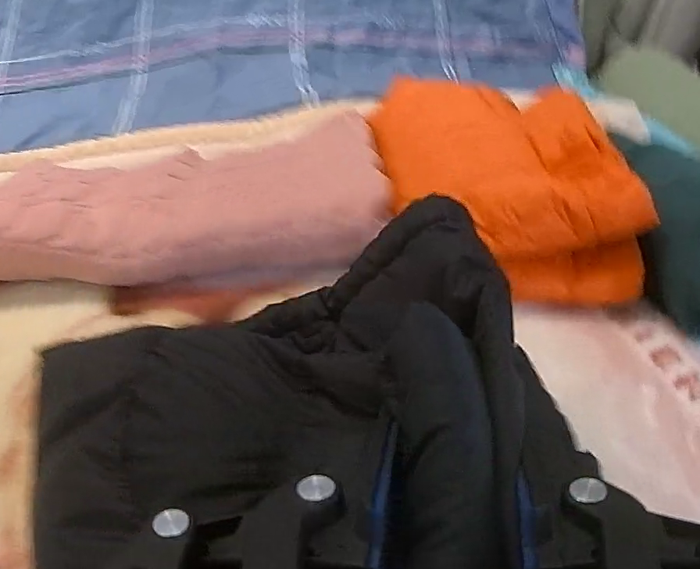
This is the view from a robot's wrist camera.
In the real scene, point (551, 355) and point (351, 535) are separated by 310 millimetres, point to point.
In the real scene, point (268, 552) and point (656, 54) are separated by 1295 millimetres, point to point.
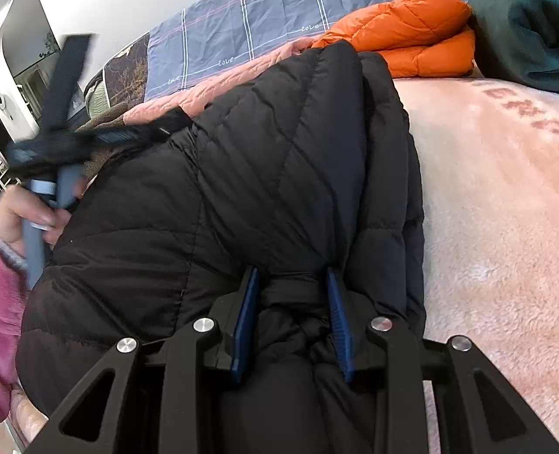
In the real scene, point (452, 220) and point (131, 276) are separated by 163 millimetres, point to point.
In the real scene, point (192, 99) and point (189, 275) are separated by 394 millimetres, point to point.
